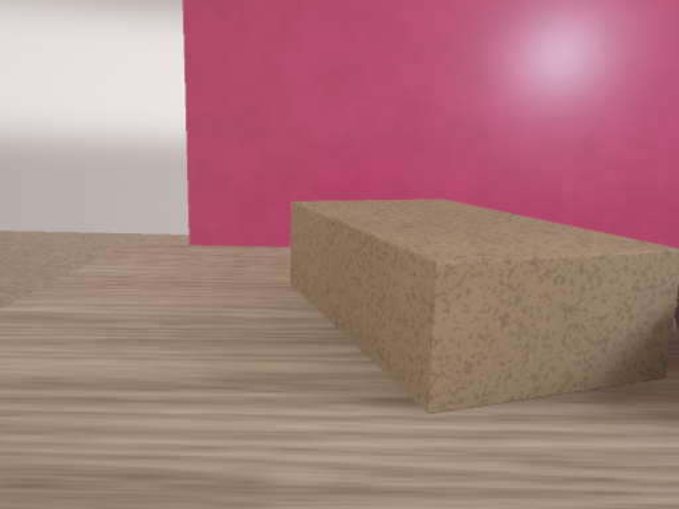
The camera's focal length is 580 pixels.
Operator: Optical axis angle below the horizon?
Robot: 11 degrees
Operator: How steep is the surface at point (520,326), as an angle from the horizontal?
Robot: 90 degrees
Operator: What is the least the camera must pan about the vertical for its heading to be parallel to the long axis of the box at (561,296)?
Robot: 20 degrees
